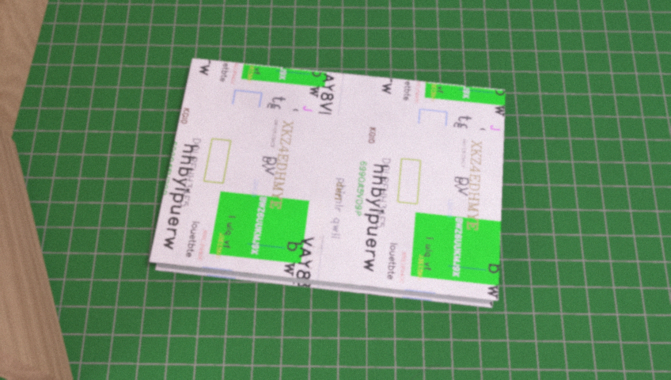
> How far into the scene is the book located at x=335, y=183, counting from the camera, in inches?
Roughly 17.6 inches.
> Where along the depth axis is point x=172, y=27, counting from the camera, in inches?
20.0 inches from the camera.
> camera to point x=426, y=269 distance pls
I need it in inches.
16.9 inches from the camera.
> Estimate the distance from the camera to point x=222, y=85. I need it in inches.
Point x=222, y=85 sits about 18.6 inches away.
